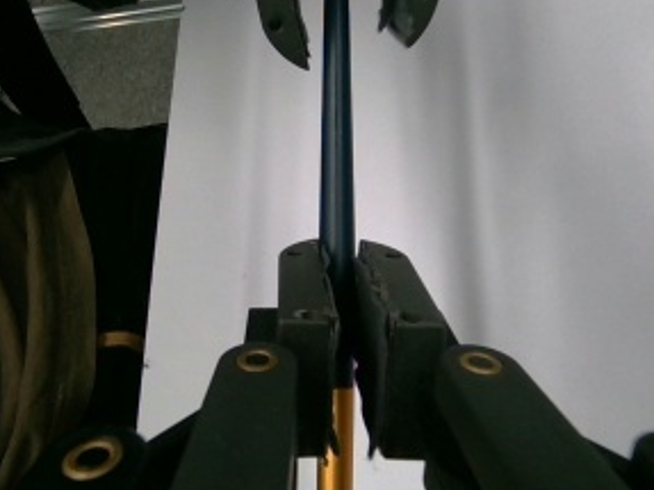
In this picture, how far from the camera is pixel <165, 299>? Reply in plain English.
Pixel <165, 299> has a depth from the camera of 22.0 centimeters.
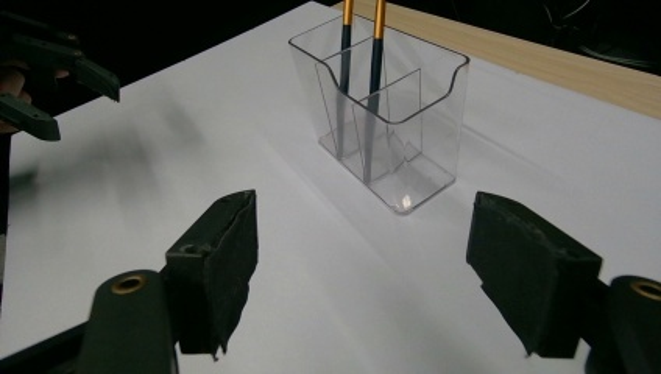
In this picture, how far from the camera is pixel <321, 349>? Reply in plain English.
Pixel <321, 349> has a depth from the camera of 20.1 centimeters.
